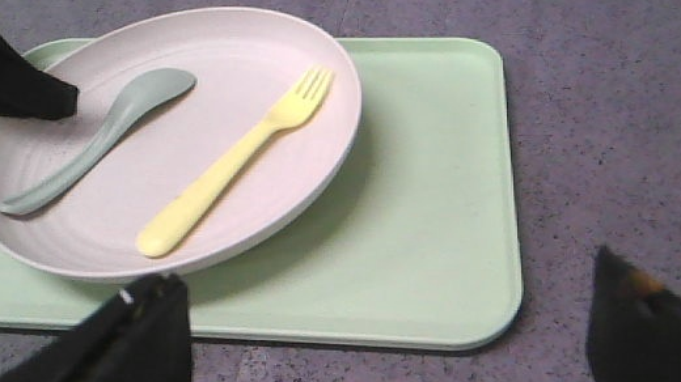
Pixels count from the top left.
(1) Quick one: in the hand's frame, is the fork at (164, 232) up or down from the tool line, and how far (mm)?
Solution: For the arm to point straight at the fork at (164, 232), its up/down shift in gripper coordinates is 106mm down.
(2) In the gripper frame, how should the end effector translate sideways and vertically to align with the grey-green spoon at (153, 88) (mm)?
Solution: The gripper should go 159mm to the left and 55mm down.
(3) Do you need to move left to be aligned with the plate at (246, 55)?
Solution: yes
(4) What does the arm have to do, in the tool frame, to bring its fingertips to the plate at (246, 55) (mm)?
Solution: In the gripper's frame, the offset from the fingertips to the plate at (246, 55) is 98mm to the left, 38mm down and 369mm forward.
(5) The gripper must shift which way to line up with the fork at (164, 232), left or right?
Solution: For the fork at (164, 232), it's left.
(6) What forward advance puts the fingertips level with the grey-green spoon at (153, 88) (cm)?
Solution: The grey-green spoon at (153, 88) is 34.1cm ahead.
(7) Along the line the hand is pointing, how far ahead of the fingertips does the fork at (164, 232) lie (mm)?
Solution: 224mm ahead.
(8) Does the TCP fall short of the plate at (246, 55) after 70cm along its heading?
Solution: no
